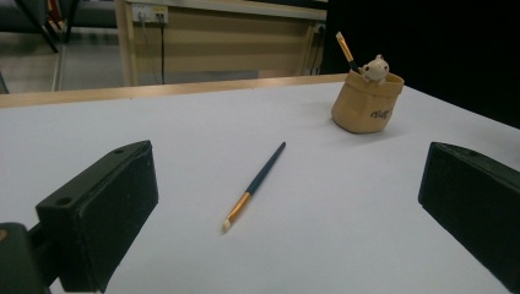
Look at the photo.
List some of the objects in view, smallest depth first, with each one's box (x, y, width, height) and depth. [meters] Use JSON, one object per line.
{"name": "small plush toy", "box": [363, 54, 26, 32], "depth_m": 0.328}
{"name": "brown fabric pouch", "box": [331, 70, 74, 64], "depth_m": 0.359}
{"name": "electrical outlet", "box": [314, 23, 12, 11], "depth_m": 1.852}

